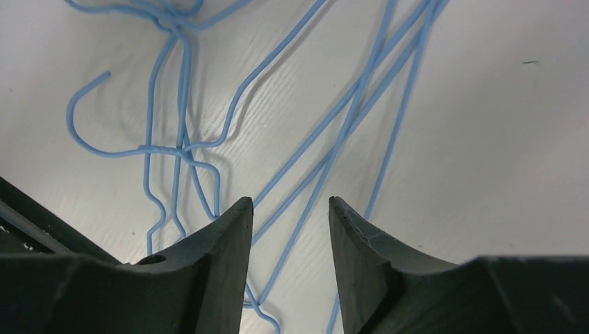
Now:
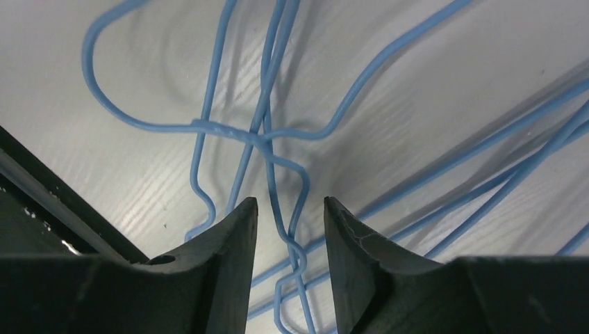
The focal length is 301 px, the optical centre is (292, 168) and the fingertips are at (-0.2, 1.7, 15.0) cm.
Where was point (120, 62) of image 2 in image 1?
[91, 121]
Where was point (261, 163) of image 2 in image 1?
[188, 170]
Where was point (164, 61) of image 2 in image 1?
[120, 116]
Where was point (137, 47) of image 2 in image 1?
[102, 110]
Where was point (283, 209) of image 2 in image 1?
[208, 202]
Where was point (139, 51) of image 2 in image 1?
[103, 113]
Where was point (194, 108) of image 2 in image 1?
[141, 141]
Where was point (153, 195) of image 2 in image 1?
[121, 210]
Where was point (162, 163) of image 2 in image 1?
[126, 184]
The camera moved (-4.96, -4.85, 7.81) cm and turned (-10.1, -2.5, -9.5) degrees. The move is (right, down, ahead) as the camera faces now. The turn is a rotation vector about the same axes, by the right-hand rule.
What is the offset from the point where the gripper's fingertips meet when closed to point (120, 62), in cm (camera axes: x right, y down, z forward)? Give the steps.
Same point in image 1: (91, 121)
Lens distortion: small
Corrected for the turn = (91, 121) rotated by (10.1, 2.5, 9.5) degrees = (114, 34)
Parallax in y = 34 - 62 = -28 px
Pixels from centre = 34 - 168 = -134 px
Depth = (focal length * move down - pixels from centre * move ahead) / parallax = (301 * (-4.85) - (-134) * 7.81) / (-28) = (-1459.85 - (-1046.54)) / (-28) = -413.31 / (-28) = 14.8 cm
Right of the camera ≈ -8.6 cm
Down from the camera ≈ -5.2 cm
From the fingertips = (right, down, depth) - fingertips = (-8.6, -5.2, 14.8) - (-0.2, 1.7, 15.0) = (-8.4, -6.9, -0.2) cm
Would closing now pinch that exact spot? no
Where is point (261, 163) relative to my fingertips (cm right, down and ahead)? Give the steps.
Same point in image 1: (188, 170)
Lens distortion: small
Corrected for the turn = (188, 170) rotated by (10.1, 2.5, 9.5) degrees = (206, 101)
Parallax in y = 101 - 163 = -62 px
Pixels from centre = 101 - 168 = -67 px
Depth = (focal length * move down - pixels from centre * move ahead) / parallax = (301 * (-4.85) - (-67) * 7.81) / (-62) = (-1459.85 - (-523.27)) / (-62) = -936.58 / (-62) = 15.1 cm
Right of the camera = (x - centre x) * depth / focal length = (261 - 292) * 15.1 / 301 = -1.6 cm
Down from the camera = (y - centre y) * depth / focal length = (163 - 168) * 15.1 / 301 = -0.3 cm
From the fingertips = (right, down, depth) - fingertips = (-1.6, -0.3, 15.1) - (-0.2, 1.7, 15.0) = (-1.4, -2.0, 0.1) cm
Would closing now pinch that exact spot? no
